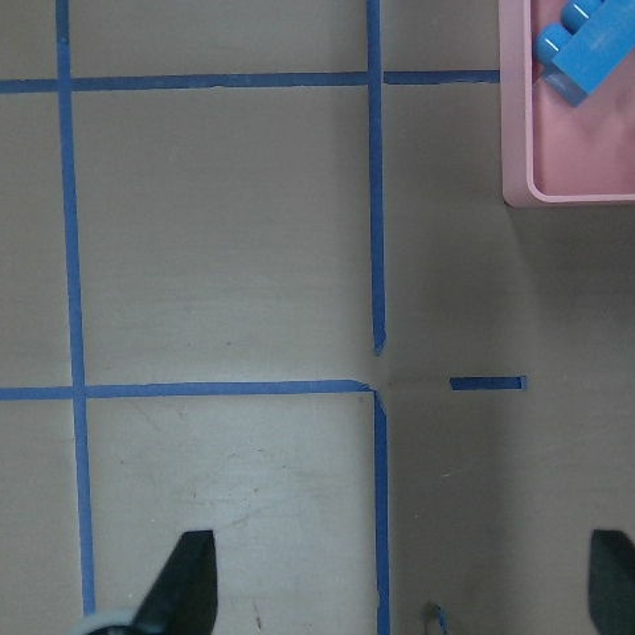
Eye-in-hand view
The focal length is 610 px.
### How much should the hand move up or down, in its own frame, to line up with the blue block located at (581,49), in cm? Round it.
22 cm up

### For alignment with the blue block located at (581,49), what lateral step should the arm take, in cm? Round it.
14 cm to the right

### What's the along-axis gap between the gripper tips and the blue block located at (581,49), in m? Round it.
~0.30 m

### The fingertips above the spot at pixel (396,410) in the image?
no

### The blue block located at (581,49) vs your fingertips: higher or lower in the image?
higher

